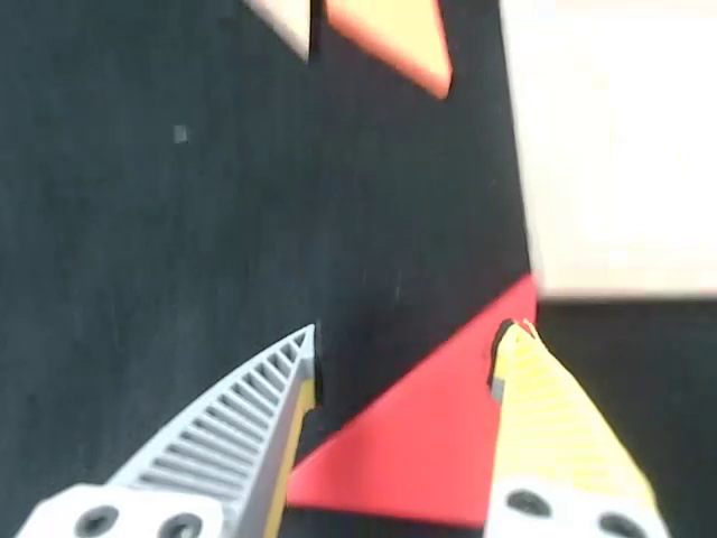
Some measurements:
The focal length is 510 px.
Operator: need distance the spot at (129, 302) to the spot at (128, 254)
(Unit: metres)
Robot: approx 0.014 m
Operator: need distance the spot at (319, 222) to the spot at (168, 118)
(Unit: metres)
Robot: approx 0.059 m
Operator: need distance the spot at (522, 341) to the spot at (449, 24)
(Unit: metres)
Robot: approx 0.116 m
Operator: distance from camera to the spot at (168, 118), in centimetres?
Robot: It's about 16.3 cm away.
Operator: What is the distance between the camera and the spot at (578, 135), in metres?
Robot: 0.166 m.
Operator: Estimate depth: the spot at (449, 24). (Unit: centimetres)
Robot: Depth: 17.6 cm.
